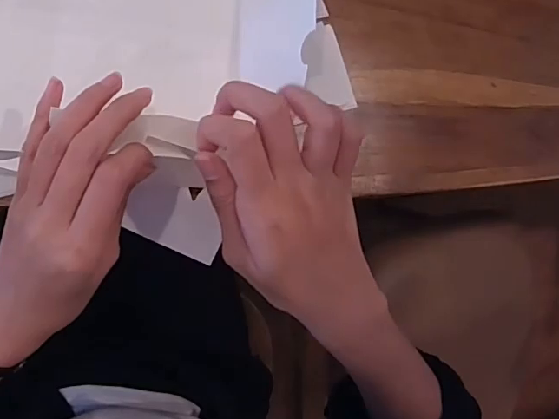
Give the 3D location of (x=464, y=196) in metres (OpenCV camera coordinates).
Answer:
(0.361, -0.010, 0.989)

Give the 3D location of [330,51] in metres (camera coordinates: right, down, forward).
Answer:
(0.040, -0.110, 0.374)

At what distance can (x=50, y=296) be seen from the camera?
9.98 inches

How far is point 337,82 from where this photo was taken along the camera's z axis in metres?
0.377

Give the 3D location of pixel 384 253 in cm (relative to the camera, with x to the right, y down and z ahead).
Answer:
(17.6, 7.5, 87.4)

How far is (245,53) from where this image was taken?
33.8 cm

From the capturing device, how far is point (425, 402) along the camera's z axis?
0.371 meters

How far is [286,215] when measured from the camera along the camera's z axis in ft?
0.899

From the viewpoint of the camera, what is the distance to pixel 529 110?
0.459 metres

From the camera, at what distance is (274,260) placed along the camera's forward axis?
28.2 cm

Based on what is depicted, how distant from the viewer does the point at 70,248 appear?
237 millimetres

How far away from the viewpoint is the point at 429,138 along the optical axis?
409mm
